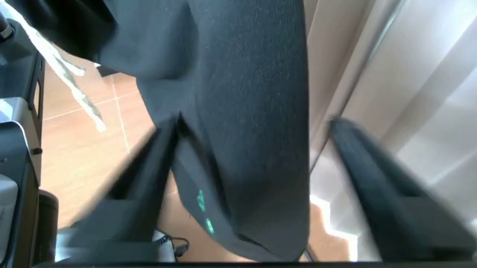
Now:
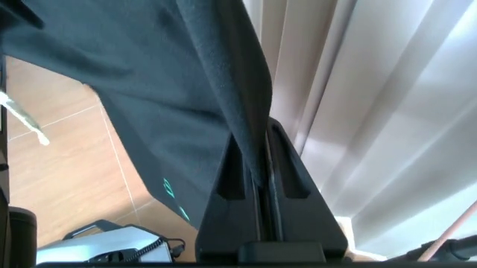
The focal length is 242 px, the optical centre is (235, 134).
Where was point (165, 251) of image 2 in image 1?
[168, 250]
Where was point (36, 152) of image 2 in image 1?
[53, 139]
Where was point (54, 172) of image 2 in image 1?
[67, 159]
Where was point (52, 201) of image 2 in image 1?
[63, 187]
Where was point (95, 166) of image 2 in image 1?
[107, 158]
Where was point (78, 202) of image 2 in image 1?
[88, 191]
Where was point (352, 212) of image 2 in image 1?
[359, 230]
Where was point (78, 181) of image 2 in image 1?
[90, 170]
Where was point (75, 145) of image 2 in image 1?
[90, 135]
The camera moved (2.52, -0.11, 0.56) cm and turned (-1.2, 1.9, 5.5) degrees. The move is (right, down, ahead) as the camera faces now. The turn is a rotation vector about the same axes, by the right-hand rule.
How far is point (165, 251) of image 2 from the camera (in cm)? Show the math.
Same point in image 1: (168, 250)
Lens distortion: small
Corrected for the turn = (168, 250) rotated by (1.2, -1.9, -5.5) degrees = (171, 251)
Disparity in x = 171 - 165 = 6 px, too small to triangulate
Depth: about 86.4 cm
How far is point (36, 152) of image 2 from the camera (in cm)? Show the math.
Same point in image 1: (53, 139)
Lens distortion: small
Corrected for the turn = (53, 139) rotated by (1.2, -1.9, -5.5) degrees = (41, 152)
Disparity in x = 41 - 36 = 5 px, too small to triangulate
Depth: about 131.5 cm
